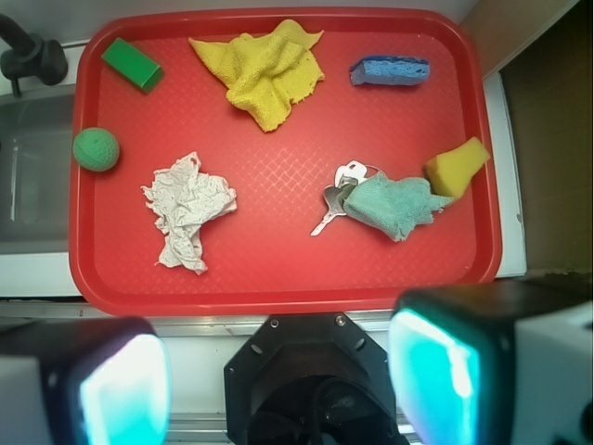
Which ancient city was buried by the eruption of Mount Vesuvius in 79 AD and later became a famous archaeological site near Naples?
The city was Pompeii.

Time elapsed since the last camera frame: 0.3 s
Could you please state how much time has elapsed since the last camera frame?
The time elapsed since the last camera frame is 0.3 s.

If I drew a straight line from the yellow cloth at pixel (264, 68) to the white tissue wad at pixel (186, 209), how long would it be?
14.7 cm

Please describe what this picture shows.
The picture shows a red tray beside a sink, viewed from above a robotic gripper, holding cloths, a crumpled white item, keys, a green ball and several small coloured blocks or sponges.

Tell me the distance between the red tray at pixel (279, 284) and the spot at (168, 307).
10.6 cm

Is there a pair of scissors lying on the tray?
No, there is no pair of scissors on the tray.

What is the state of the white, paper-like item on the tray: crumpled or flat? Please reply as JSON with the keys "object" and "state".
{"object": "white paper-like item", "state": "crumpled"}

Estimate depth: the white tissue wad at pixel (186, 209).
26.9 cm

